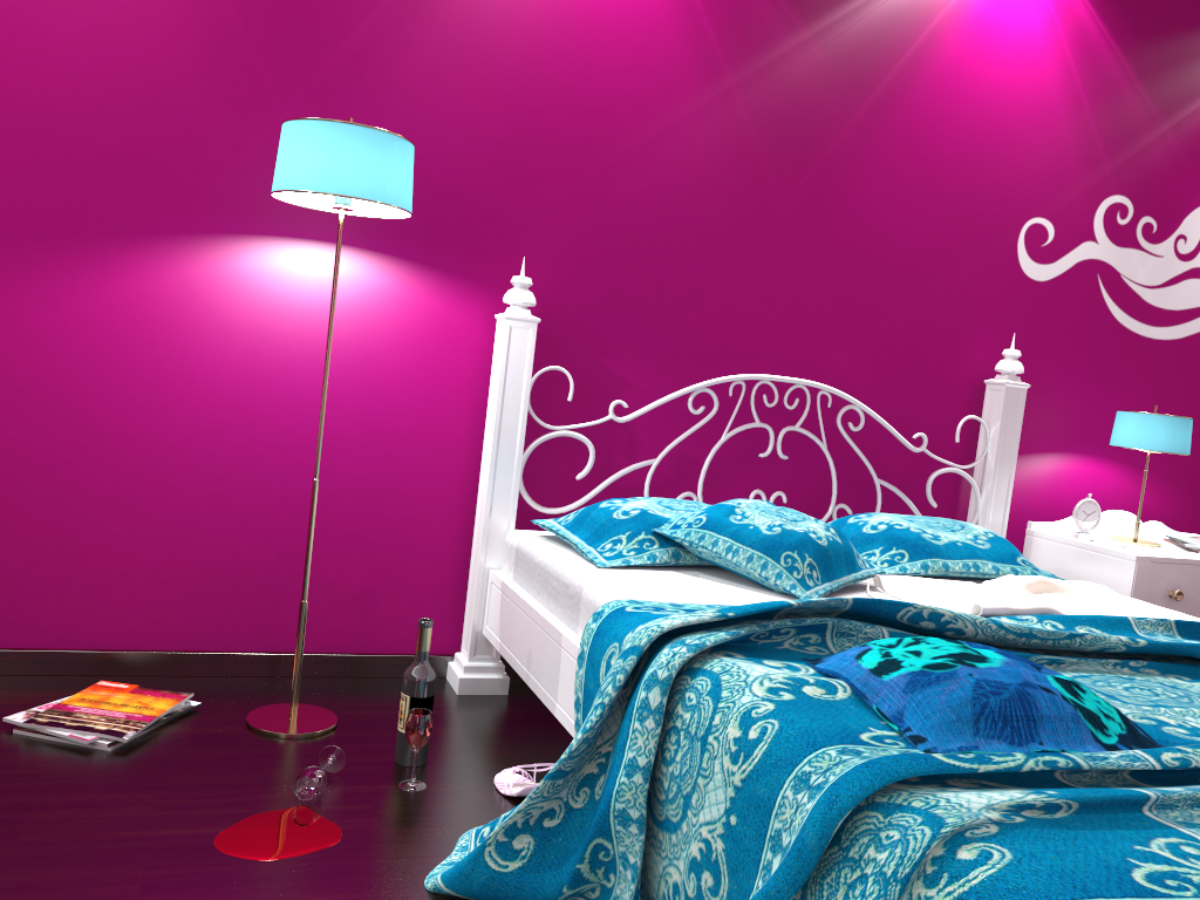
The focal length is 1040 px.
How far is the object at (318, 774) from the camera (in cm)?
202.9
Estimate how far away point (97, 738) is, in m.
2.243
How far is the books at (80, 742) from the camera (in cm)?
224.9
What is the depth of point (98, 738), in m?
2.255
